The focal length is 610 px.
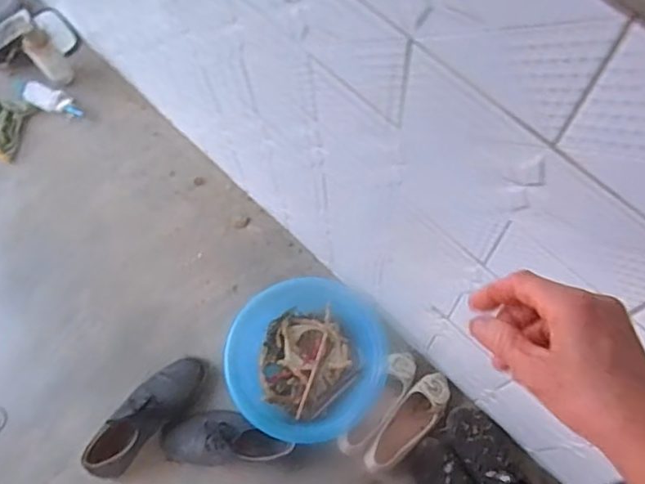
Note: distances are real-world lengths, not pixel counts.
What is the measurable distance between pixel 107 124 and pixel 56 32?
289mm

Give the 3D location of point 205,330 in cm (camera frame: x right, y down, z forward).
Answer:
(-24.9, 18.9, 131.8)

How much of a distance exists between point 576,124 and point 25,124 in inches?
54.98

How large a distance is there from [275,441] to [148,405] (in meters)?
0.25

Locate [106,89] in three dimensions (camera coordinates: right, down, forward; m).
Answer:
(-0.516, -0.365, 1.490)

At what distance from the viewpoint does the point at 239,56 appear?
0.78 metres

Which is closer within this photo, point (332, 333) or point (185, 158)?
point (332, 333)

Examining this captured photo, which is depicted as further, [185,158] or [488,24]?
[185,158]

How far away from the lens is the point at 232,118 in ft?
3.35

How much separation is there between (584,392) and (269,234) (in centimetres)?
108.7

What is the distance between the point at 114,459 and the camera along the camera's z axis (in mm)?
1153

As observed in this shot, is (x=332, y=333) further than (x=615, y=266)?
Yes

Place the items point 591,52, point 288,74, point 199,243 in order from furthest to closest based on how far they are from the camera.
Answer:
point 199,243 → point 288,74 → point 591,52

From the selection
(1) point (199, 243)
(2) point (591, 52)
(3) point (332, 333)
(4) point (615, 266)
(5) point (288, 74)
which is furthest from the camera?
(1) point (199, 243)

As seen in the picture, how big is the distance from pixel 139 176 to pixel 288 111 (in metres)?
0.77

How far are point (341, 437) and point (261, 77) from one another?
2.139 feet

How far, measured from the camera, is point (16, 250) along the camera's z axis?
1.35m

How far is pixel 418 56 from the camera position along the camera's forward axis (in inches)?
18.49

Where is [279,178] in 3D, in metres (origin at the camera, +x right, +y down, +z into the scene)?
(-0.074, -0.111, 1.075)

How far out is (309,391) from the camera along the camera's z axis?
3.941 ft

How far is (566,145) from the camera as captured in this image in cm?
40.8

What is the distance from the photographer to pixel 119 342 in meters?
1.31

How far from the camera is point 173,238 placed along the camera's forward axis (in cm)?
137.3
